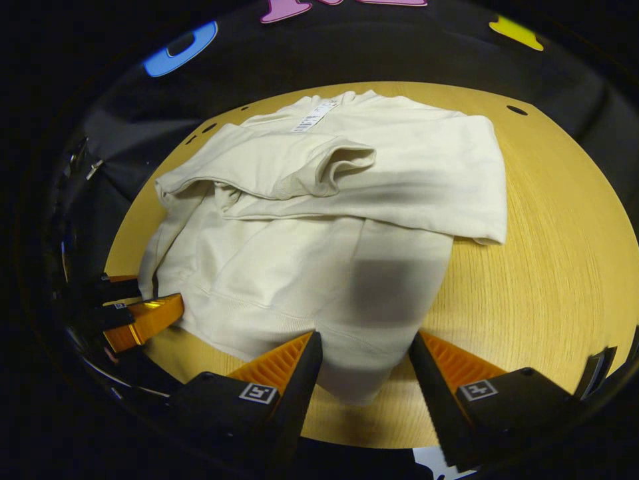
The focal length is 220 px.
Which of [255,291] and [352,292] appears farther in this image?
[255,291]

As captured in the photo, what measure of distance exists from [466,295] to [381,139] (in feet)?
0.71

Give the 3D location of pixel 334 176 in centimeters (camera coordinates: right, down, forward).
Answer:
(1.3, -7.1, 20.4)

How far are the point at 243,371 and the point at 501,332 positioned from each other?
170 millimetres

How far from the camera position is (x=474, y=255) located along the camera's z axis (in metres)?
0.14

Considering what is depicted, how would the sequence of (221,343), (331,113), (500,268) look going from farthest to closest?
(331,113) > (221,343) > (500,268)

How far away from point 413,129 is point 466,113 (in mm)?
177

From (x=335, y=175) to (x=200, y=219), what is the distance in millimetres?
180

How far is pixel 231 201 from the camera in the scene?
0.24m

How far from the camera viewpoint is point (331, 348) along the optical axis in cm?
12.4

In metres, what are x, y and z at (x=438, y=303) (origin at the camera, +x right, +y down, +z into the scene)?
(0.082, 0.051, 0.127)

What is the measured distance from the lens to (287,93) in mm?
496

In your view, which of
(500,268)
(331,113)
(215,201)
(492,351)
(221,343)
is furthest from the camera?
(331,113)

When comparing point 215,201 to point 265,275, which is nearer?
point 265,275

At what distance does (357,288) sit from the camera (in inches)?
5.52

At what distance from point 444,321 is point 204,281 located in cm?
21.3

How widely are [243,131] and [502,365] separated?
1.668 ft

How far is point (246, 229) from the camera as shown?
0.21 m

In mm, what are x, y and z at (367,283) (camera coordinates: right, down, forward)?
(32, 34, 140)

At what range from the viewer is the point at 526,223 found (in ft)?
0.43

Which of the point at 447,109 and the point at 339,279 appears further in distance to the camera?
the point at 447,109

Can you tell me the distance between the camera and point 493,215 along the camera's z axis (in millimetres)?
124

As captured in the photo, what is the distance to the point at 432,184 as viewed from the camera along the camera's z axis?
0.16 m
